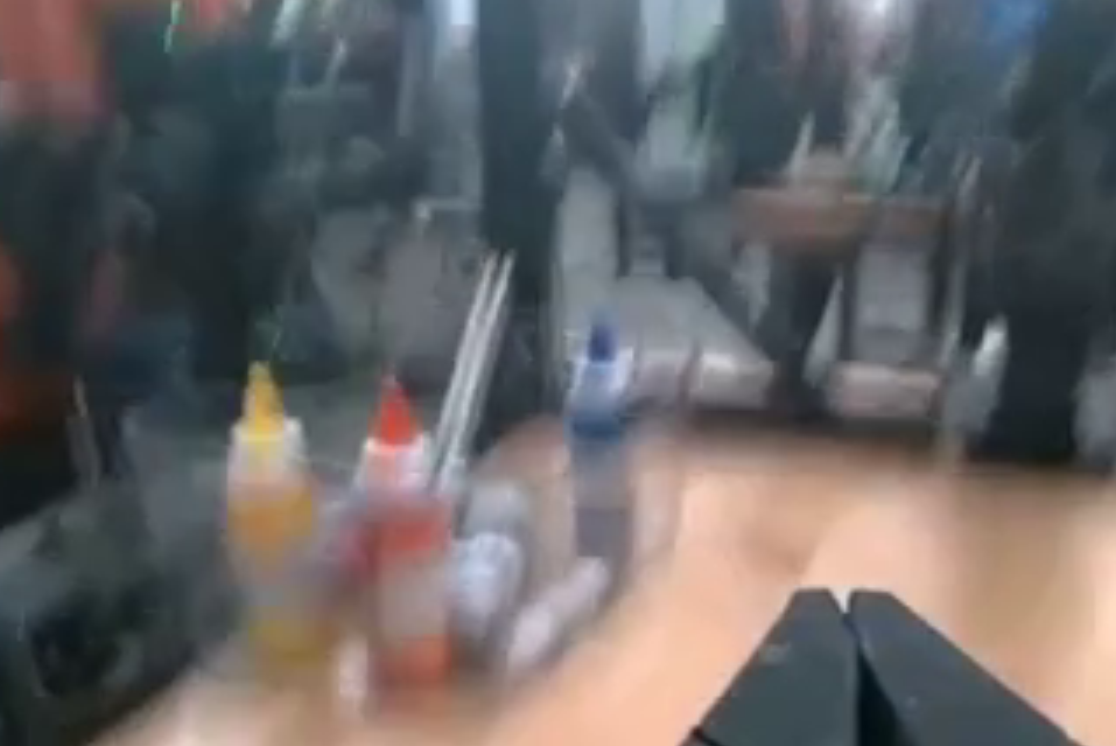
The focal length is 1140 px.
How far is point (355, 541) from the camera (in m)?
0.446
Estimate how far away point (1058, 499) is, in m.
0.698
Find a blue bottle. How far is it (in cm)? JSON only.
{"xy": [603, 488], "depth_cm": 57.4}
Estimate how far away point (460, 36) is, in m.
0.739
